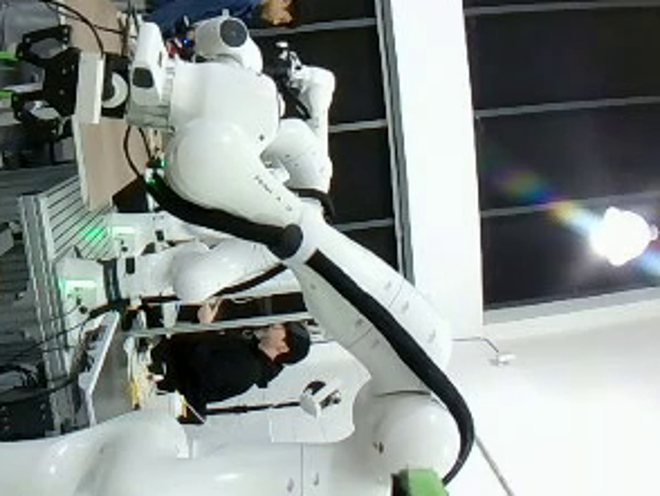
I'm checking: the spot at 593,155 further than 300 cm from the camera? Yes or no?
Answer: yes
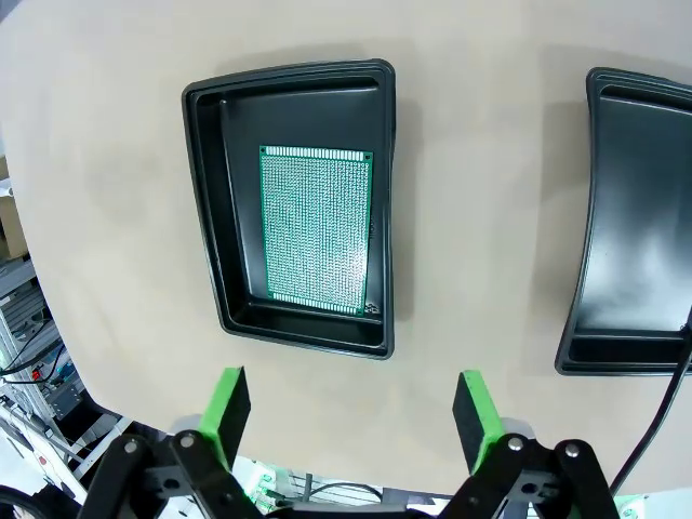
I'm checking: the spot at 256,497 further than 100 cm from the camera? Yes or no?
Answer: no
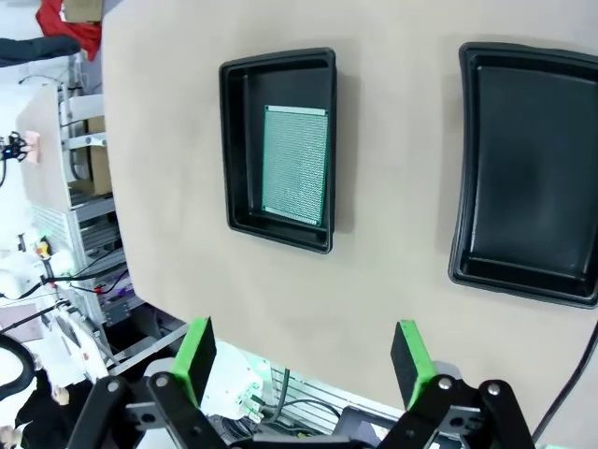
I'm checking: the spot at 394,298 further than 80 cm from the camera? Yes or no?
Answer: no
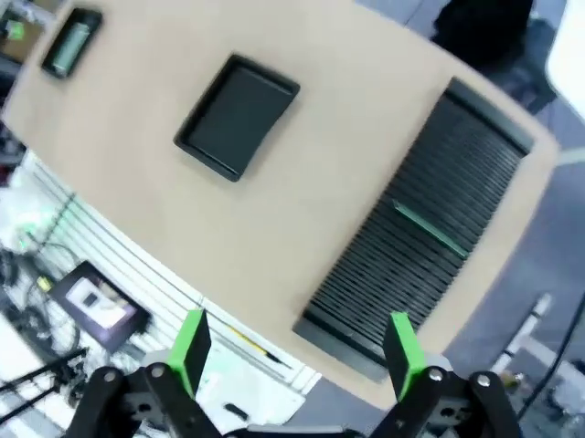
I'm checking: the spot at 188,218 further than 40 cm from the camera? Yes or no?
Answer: yes
